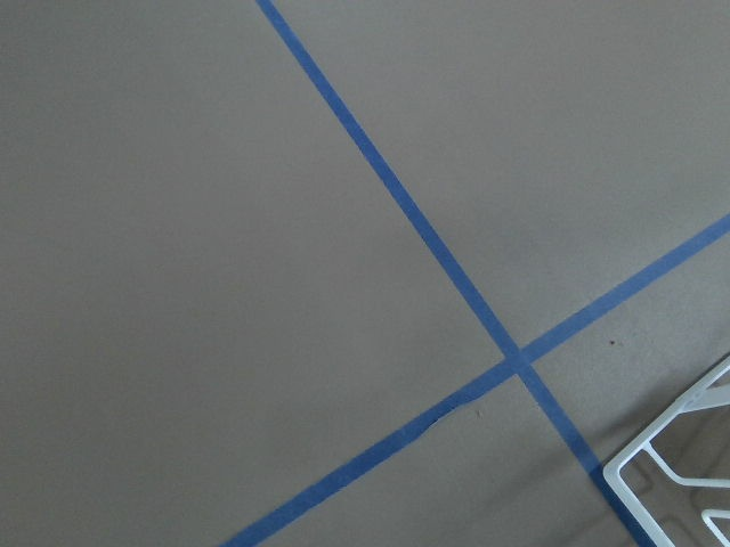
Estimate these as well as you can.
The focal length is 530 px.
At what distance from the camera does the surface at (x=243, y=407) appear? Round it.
28 cm.

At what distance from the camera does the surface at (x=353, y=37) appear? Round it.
38 cm.

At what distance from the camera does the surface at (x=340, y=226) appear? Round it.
32 cm.

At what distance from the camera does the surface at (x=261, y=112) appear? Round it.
35 cm.

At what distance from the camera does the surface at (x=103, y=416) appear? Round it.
27 cm.

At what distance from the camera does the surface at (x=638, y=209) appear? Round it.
35 cm.

